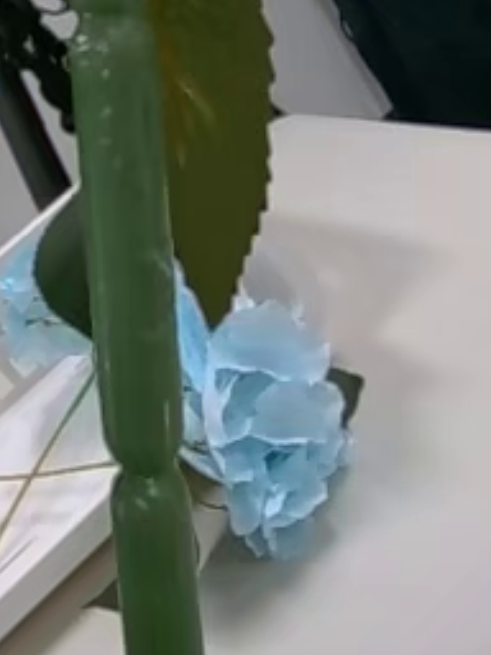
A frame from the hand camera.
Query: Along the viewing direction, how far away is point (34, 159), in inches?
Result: approximately 45.5in
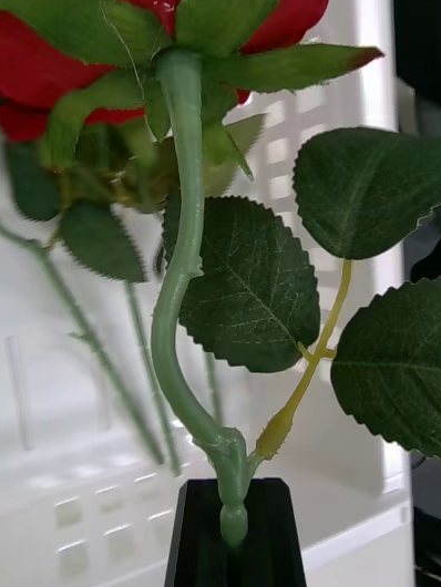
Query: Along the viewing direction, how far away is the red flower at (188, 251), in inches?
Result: approximately 3.4in
